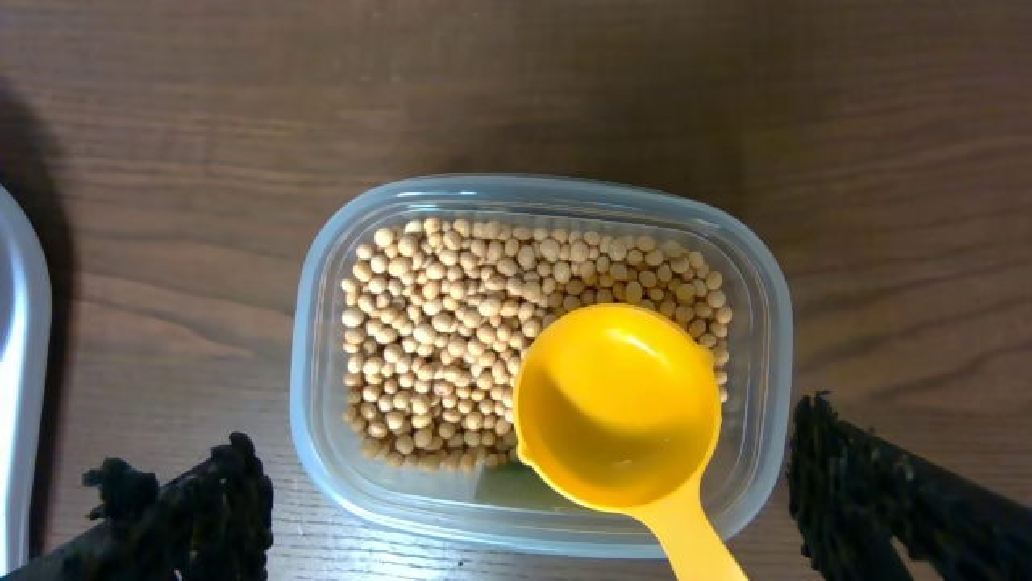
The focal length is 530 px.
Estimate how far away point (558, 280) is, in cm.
19.2
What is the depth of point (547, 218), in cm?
18.3
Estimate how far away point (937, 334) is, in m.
0.232
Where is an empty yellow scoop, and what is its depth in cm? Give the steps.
Location: (621, 402)
Opposite edges: (524, 464), (718, 435)
Span in pixels = √((718 - 524)² + (464 - 435)²) = 196 px
Physical span ≈ 6.1 cm
Distance = focal length × physical span / span in pixels = 530 × 6.1 / 196 = 16.5 cm
